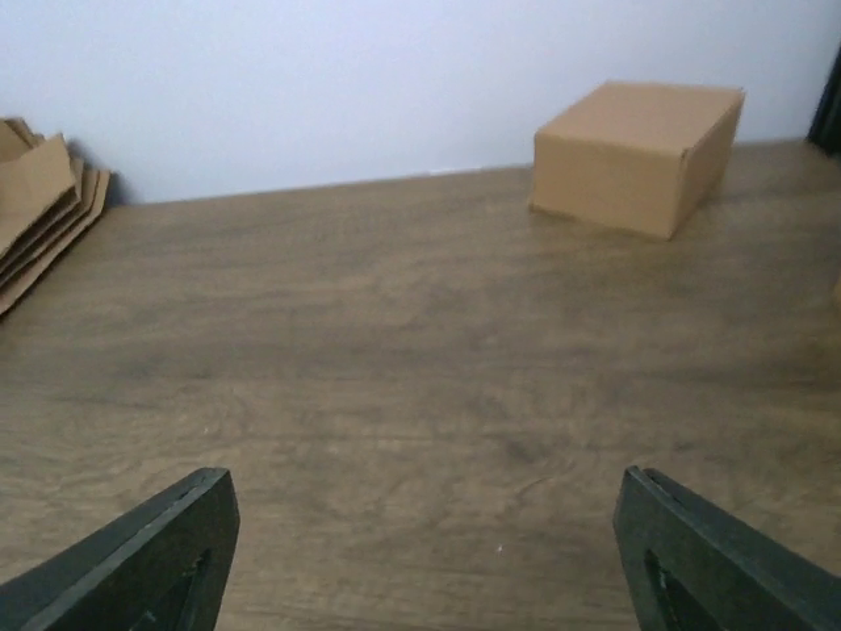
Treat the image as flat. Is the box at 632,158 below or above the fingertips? above
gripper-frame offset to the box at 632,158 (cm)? right: 12.8 centimetres, then up: 2.6 centimetres, then forward: 25.8 centimetres
